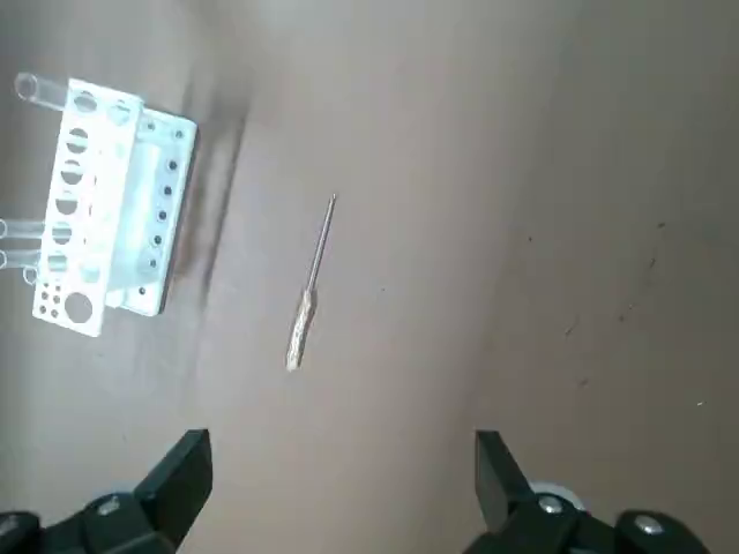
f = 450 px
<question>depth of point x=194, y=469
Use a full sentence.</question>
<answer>The distance between the lens and point x=194, y=469 is 12.7 cm.</answer>
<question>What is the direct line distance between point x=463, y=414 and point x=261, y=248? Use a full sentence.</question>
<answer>The straight-line distance between point x=463, y=414 and point x=261, y=248 is 27.9 cm.</answer>
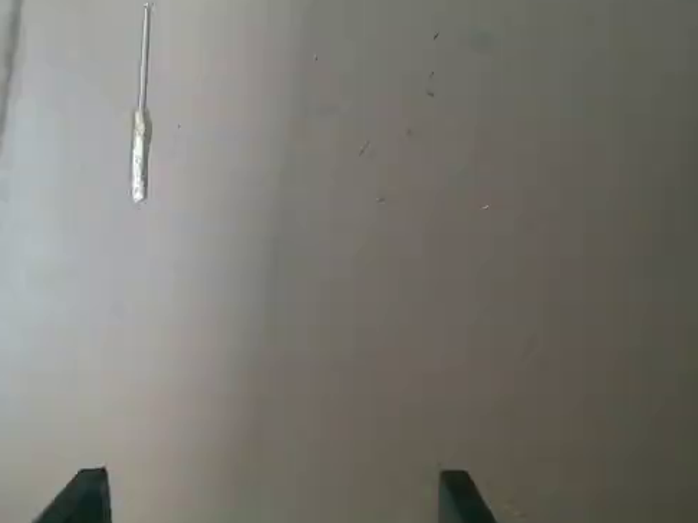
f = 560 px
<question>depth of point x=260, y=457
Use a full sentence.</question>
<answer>The distance between the lens and point x=260, y=457 is 64.3 cm.</answer>
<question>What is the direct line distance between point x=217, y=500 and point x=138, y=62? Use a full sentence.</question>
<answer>The straight-line distance between point x=217, y=500 and point x=138, y=62 is 50.3 cm.</answer>
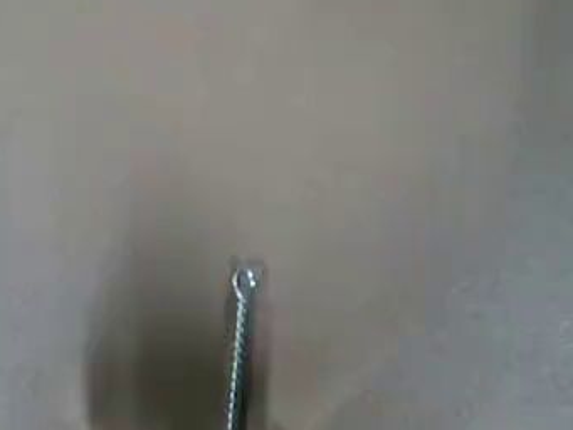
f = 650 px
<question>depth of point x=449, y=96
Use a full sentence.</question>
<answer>The distance between the lens and point x=449, y=96 is 14.5 cm.</answer>
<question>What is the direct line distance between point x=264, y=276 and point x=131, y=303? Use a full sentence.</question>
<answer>The straight-line distance between point x=264, y=276 and point x=131, y=303 is 3.1 cm.</answer>
